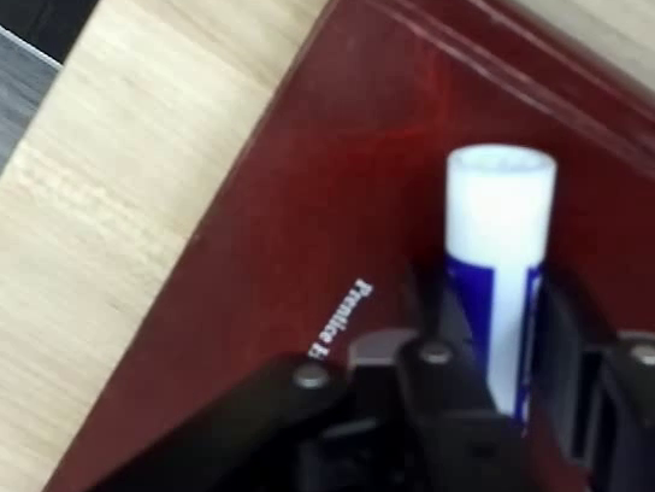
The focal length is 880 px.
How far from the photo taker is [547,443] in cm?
14.6

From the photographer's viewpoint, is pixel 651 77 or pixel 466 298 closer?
pixel 466 298

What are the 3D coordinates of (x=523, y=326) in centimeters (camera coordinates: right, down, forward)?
(3.6, 1.5, 16.4)

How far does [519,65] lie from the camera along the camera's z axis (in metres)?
0.163

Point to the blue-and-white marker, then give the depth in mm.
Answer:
(499,214), 157 mm

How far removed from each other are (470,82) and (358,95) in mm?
21

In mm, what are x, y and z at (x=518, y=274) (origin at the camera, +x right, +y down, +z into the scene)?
(35, 5, 161)

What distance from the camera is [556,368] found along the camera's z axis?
145 millimetres

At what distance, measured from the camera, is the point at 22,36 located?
3.460ft

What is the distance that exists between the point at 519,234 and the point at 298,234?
1.72 inches

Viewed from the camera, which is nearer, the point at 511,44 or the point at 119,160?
the point at 511,44

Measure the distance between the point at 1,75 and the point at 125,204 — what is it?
0.945m

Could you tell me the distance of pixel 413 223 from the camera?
0.174 m

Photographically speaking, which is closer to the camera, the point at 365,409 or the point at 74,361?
the point at 365,409

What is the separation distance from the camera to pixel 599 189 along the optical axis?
170 millimetres

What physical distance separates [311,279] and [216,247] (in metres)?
0.020

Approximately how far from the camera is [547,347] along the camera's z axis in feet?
0.500

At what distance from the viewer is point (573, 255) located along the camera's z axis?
17.5cm
